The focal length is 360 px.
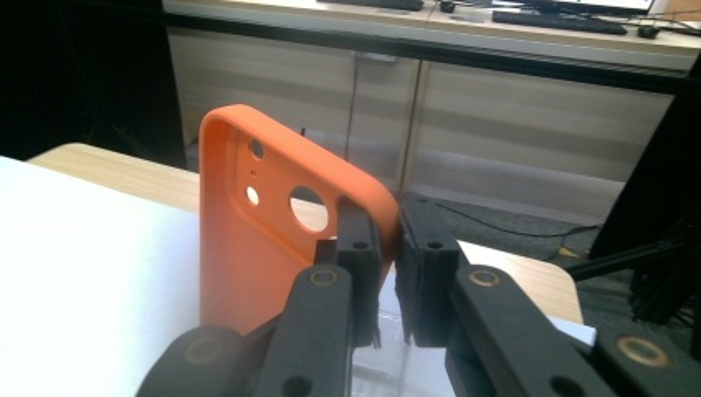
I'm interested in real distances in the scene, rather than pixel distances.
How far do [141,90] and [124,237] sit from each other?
3.717 ft

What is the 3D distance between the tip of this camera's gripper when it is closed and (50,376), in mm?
324

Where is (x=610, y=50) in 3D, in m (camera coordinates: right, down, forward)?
(0.764, -0.432, 1.044)

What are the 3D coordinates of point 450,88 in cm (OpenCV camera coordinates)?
(38.1, -41.5, 136.0)

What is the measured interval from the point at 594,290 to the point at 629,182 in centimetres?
44.7

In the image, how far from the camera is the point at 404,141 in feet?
5.051

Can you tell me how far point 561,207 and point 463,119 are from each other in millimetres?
670

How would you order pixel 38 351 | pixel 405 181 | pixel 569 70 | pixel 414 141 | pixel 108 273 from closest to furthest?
pixel 38 351 < pixel 108 273 < pixel 569 70 < pixel 414 141 < pixel 405 181

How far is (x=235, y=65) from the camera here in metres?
1.530

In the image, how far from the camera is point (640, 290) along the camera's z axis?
3.945ft

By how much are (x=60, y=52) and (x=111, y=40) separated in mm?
201

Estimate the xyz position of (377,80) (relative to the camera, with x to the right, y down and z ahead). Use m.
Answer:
(0.109, -0.462, 1.410)

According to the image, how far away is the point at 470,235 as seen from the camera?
155.0cm

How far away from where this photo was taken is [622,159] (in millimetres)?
1345

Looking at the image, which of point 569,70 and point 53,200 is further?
point 569,70

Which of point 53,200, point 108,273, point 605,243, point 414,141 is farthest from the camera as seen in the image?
point 414,141

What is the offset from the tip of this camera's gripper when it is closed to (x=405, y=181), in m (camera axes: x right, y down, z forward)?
(0.251, -0.084, 1.560)

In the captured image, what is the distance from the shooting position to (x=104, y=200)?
17.96 inches

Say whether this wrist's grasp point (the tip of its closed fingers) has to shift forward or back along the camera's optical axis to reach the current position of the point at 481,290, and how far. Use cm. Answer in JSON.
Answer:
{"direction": "back", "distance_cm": 4.6}

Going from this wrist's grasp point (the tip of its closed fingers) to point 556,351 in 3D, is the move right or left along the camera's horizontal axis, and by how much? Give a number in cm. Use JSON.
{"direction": "right", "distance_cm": 2.0}

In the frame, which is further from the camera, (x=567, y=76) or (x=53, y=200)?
(x=567, y=76)

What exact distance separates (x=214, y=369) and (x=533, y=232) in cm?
175.0

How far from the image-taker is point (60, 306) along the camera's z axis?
1.082 feet

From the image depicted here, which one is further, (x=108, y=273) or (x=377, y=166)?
(x=377, y=166)

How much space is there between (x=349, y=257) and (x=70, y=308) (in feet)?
1.223

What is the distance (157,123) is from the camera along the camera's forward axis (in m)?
1.389

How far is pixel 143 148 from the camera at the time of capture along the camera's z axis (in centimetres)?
148.7
